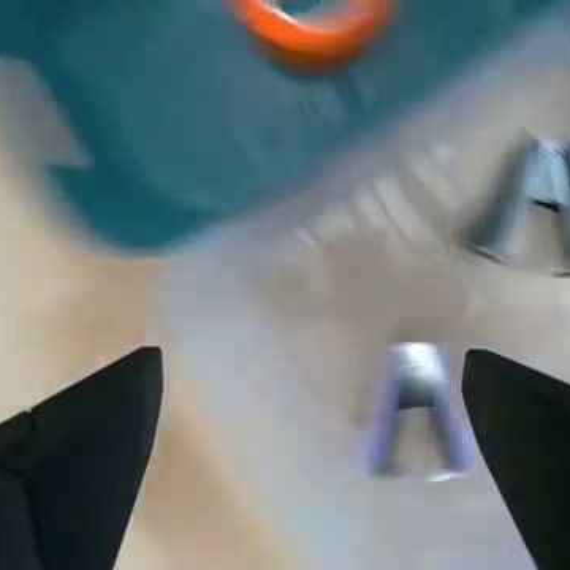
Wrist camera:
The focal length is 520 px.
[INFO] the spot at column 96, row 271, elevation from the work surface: 0.0 in
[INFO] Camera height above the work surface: 9.2 in
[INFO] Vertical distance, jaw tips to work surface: 5.0 in
